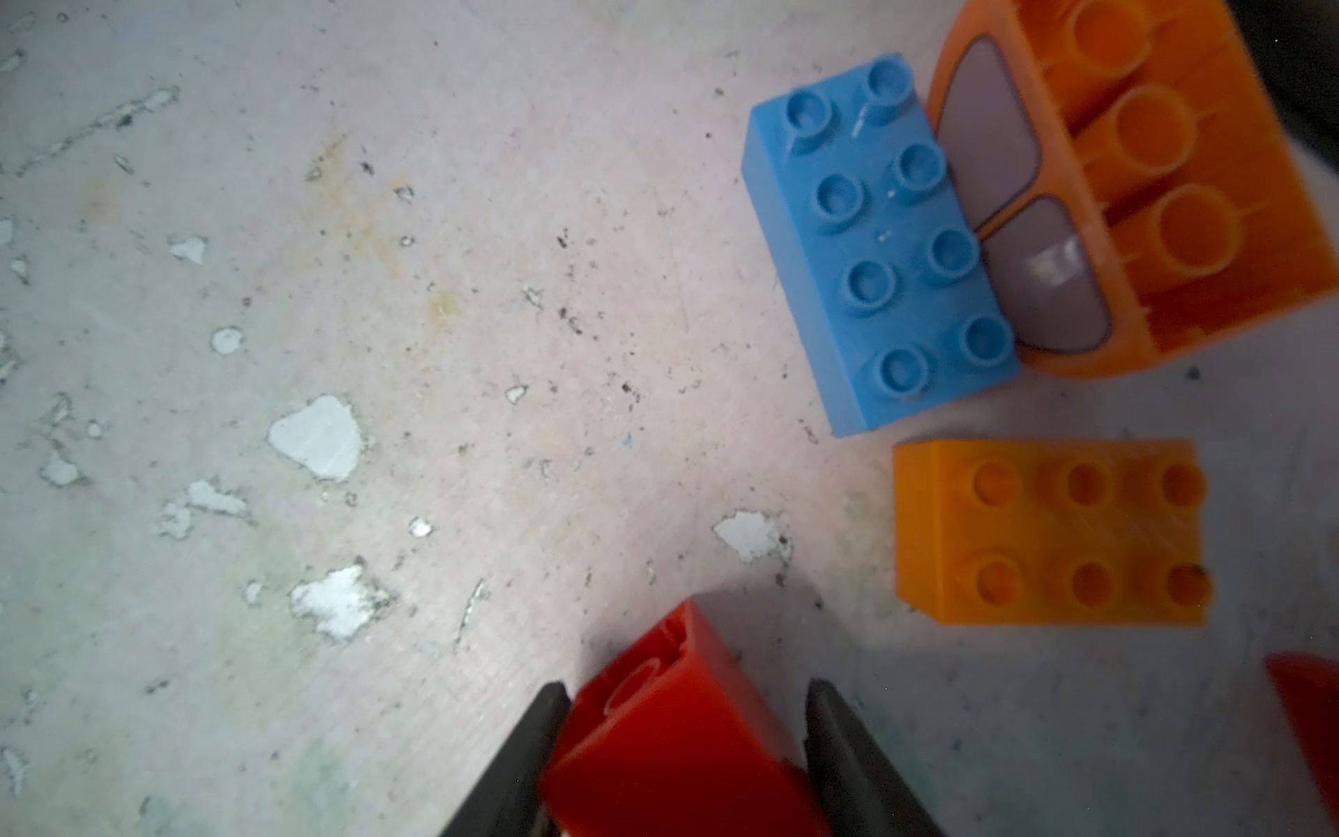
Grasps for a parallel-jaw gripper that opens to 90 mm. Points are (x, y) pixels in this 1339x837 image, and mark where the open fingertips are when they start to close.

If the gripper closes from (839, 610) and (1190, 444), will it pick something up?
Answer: Yes

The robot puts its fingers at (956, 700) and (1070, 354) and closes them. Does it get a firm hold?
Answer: No

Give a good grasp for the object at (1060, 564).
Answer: [[865, 610], [1152, 425]]

